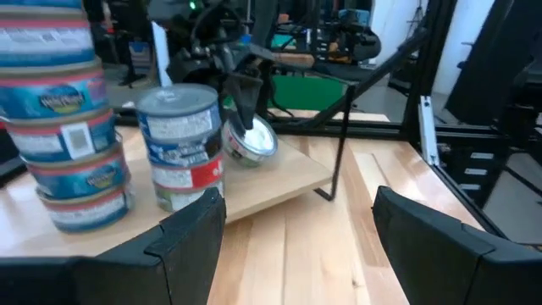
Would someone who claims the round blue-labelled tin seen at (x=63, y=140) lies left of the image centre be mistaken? no
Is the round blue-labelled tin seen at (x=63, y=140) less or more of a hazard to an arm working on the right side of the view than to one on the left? less
